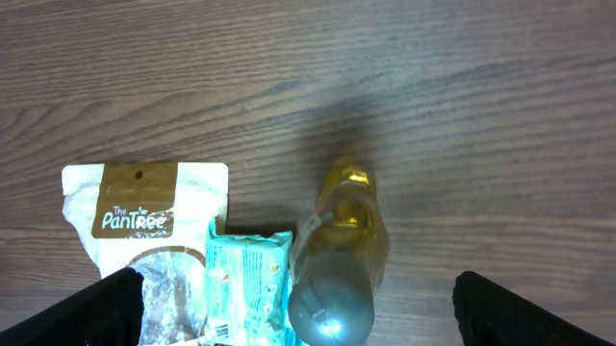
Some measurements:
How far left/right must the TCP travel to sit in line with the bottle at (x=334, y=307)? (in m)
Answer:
0.010 meters right
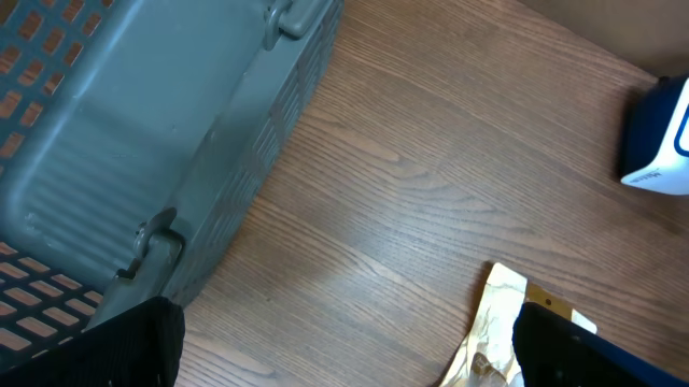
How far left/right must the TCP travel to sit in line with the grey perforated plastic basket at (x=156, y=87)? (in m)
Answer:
0.219 meters left
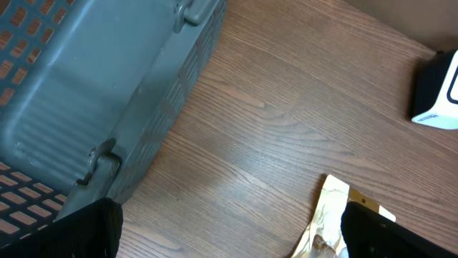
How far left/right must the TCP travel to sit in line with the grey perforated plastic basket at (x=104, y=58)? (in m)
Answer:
0.219 meters left
